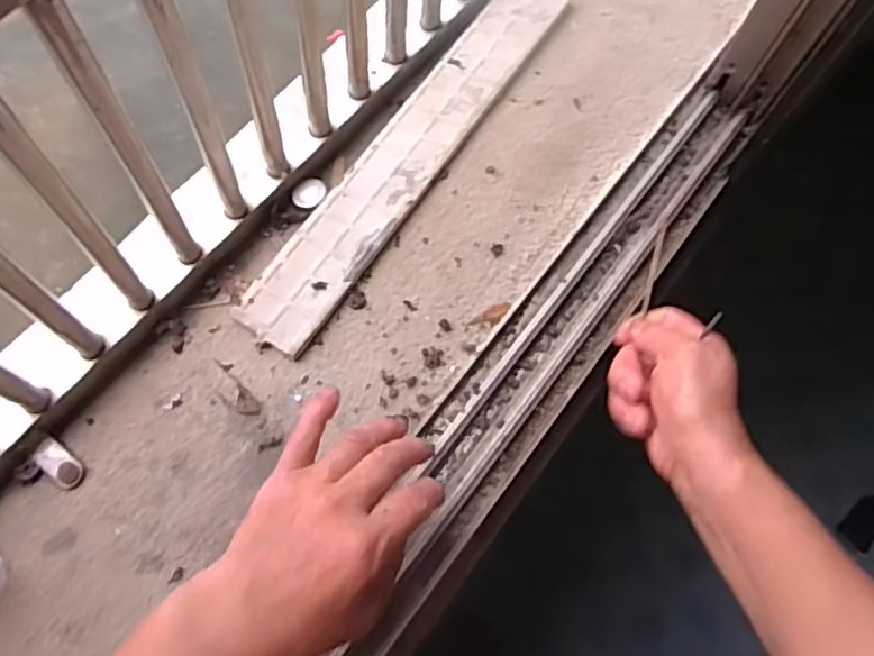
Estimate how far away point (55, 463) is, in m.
0.49
